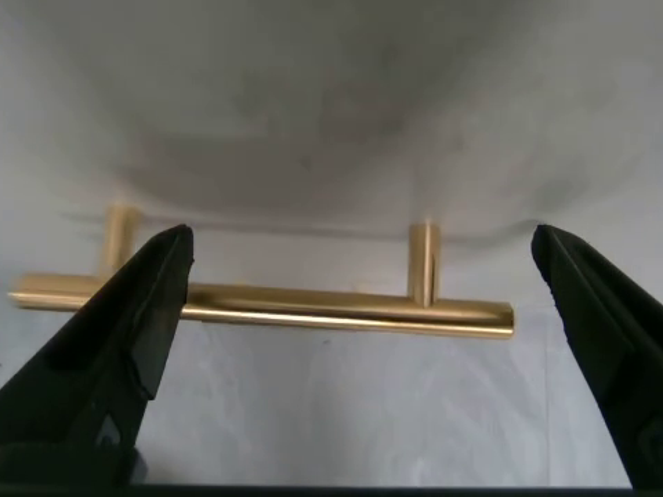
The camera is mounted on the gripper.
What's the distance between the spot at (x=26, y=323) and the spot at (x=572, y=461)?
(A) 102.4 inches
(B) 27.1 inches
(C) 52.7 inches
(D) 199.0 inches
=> B
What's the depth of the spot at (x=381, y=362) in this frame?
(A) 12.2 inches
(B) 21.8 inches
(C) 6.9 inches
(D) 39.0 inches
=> B
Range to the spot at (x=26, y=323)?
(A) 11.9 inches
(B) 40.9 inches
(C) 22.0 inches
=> C
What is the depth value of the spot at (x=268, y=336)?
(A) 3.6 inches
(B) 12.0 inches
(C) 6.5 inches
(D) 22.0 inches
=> D
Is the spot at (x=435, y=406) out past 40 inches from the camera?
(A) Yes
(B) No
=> B
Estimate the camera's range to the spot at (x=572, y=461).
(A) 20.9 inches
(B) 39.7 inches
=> A
